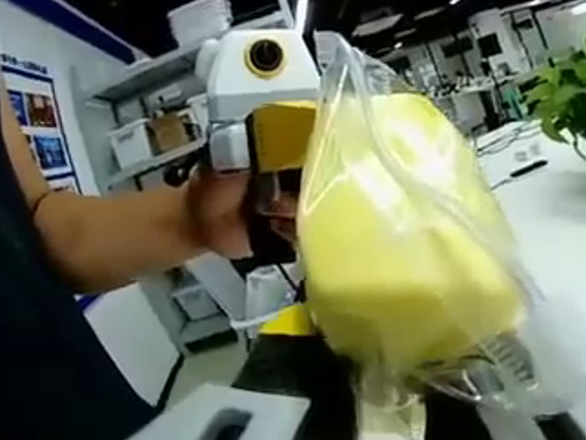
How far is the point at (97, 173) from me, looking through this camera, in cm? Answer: It's about 246.4 cm away.
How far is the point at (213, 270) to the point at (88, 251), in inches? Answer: Just about 45.1 in.
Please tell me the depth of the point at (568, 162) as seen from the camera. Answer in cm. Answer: Close to 81.7 cm.
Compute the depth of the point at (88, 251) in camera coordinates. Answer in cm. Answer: Looks like 33.2 cm.
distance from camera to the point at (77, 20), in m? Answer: Maybe 2.485 m.
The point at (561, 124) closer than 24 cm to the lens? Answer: Nope
